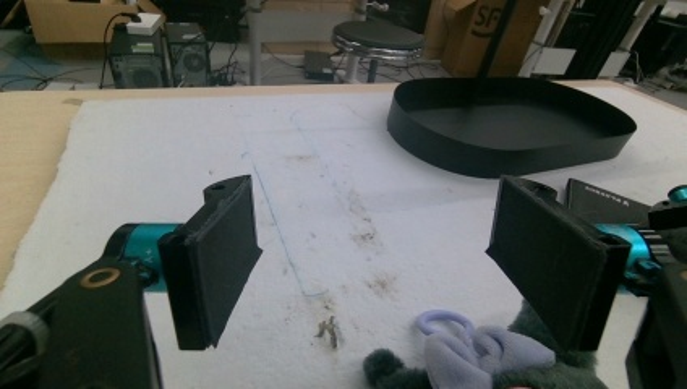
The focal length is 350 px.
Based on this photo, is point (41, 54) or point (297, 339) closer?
point (297, 339)

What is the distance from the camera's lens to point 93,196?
0.748ft

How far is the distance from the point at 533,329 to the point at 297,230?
5.54 inches

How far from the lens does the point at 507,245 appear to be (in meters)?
0.10

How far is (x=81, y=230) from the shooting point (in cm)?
20.4

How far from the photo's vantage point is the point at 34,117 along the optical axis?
31.2 cm

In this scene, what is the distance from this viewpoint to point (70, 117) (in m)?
0.32

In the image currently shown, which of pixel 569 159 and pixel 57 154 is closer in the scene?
pixel 57 154

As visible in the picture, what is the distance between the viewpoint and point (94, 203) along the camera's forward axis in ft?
0.73

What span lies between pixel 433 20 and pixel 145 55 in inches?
83.10

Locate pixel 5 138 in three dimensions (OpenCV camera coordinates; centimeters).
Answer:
(-27.1, -4.5, 28.0)

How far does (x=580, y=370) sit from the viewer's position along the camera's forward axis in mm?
127

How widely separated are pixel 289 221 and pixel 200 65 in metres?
1.46

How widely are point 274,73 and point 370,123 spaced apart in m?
1.97

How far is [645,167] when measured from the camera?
1.223ft

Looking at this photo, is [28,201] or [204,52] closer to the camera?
[28,201]

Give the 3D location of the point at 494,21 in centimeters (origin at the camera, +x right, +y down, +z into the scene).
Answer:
(100.9, -115.3, 233.2)

